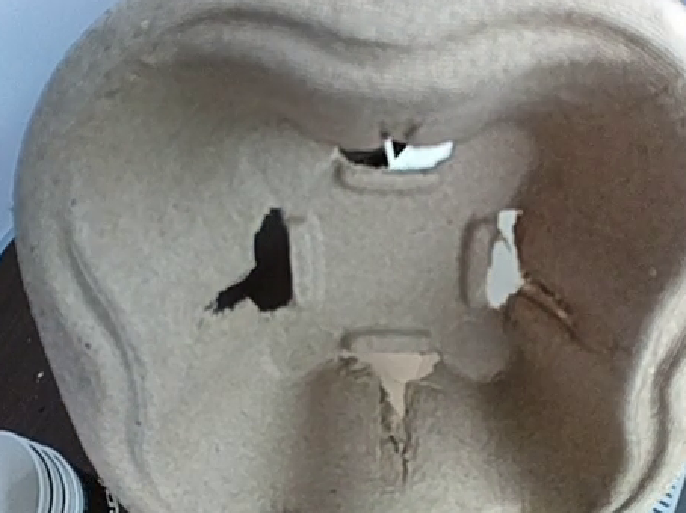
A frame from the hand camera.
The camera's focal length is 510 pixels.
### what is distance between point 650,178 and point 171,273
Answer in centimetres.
approximately 7.2cm

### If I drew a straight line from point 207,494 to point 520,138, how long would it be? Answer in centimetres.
approximately 8.2cm

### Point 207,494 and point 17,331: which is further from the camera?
point 17,331

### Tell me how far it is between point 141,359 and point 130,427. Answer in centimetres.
approximately 1.2cm

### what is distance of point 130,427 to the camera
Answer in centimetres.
approximately 7.0cm

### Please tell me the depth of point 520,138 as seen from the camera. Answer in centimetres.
approximately 8.0cm

